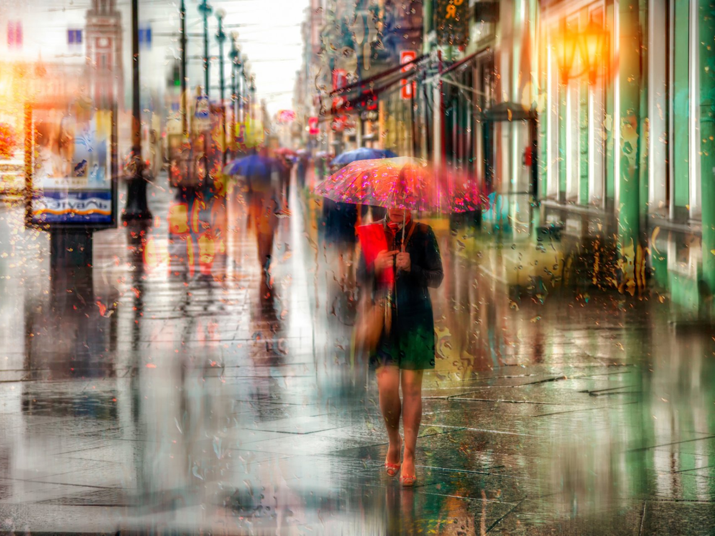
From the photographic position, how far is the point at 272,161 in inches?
690

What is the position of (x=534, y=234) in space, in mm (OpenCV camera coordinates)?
(3443, -655, 21495)

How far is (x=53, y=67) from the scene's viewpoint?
18.9 metres

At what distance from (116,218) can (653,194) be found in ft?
28.0

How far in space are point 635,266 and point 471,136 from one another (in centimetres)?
1820

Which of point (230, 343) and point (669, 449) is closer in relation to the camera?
point (669, 449)

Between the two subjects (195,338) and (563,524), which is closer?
(563,524)

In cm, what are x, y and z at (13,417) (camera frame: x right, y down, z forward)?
(-255, 111, 817)

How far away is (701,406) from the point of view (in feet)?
27.9

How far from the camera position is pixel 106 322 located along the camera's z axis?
12994 mm

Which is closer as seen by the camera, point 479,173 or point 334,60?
point 479,173

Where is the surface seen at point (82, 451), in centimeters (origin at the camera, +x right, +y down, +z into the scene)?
(-179, 120, 718)

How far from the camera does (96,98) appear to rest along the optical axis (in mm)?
17220

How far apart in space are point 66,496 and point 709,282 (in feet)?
31.6

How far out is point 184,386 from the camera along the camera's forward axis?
369 inches

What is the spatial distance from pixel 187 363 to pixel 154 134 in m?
52.9

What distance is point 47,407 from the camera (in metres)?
8.52

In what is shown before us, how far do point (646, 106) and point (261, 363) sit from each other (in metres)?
9.98

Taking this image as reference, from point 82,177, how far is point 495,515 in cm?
1232

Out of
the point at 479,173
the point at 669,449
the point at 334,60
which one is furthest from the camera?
the point at 334,60

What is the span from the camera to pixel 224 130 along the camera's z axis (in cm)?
6538

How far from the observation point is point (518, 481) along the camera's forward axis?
6.49 meters

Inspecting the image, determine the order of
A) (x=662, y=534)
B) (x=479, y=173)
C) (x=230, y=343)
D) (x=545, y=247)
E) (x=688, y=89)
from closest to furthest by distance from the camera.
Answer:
(x=662, y=534), (x=230, y=343), (x=688, y=89), (x=545, y=247), (x=479, y=173)
